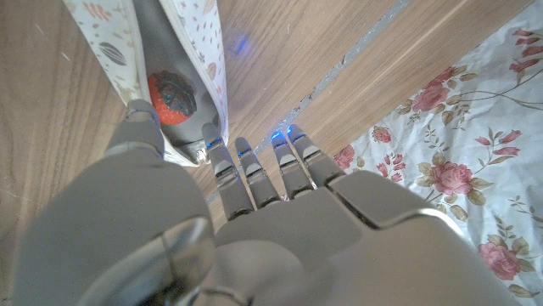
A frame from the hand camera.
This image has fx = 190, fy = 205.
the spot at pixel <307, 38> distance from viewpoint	202 millimeters.
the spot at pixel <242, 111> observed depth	247 millimeters.
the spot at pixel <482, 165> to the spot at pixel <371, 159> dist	171 millimeters.
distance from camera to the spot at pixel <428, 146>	371 millimeters.
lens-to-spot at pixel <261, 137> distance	309 millimeters.
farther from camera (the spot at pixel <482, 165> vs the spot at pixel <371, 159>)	The spot at pixel <371, 159>.
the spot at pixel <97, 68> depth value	149 millimeters.
